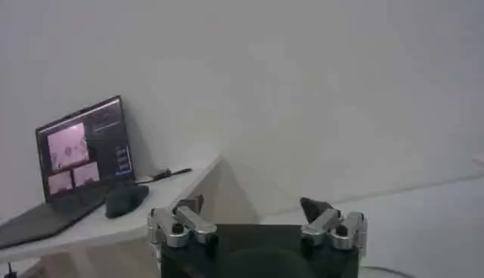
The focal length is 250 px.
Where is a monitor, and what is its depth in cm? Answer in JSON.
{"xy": [83, 144], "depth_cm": 77.3}
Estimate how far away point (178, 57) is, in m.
0.674
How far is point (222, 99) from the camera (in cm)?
66.6
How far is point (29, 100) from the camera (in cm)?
85.0
